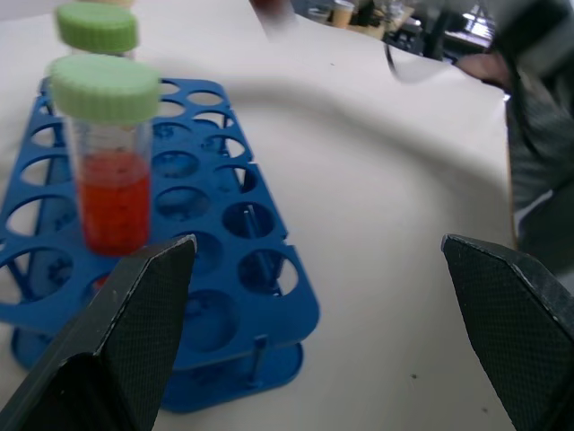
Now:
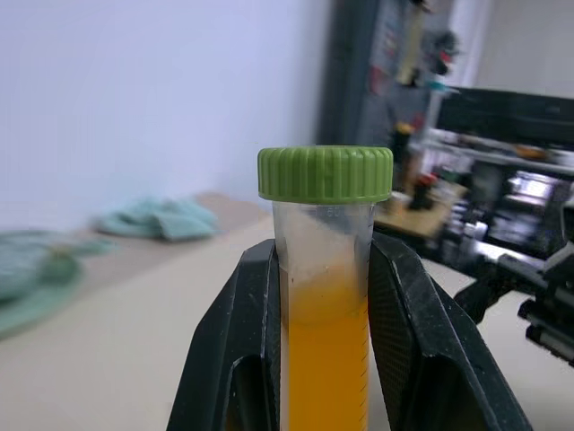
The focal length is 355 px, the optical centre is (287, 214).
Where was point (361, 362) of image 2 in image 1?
moved
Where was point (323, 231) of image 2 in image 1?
moved
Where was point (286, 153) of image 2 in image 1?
moved
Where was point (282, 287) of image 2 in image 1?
moved
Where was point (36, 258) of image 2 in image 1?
out of view
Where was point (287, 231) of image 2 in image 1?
moved
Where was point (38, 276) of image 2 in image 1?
out of view
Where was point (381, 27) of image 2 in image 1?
out of view
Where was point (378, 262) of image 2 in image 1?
on the gripper
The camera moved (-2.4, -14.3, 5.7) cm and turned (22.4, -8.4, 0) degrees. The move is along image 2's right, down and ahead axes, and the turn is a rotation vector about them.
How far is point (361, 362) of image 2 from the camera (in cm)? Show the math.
In image 1: it moved, so can't triangulate
Depth ~ 9.5 cm
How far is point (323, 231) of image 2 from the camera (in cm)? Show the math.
In image 1: it moved, so can't triangulate
Depth ~ 8.1 cm
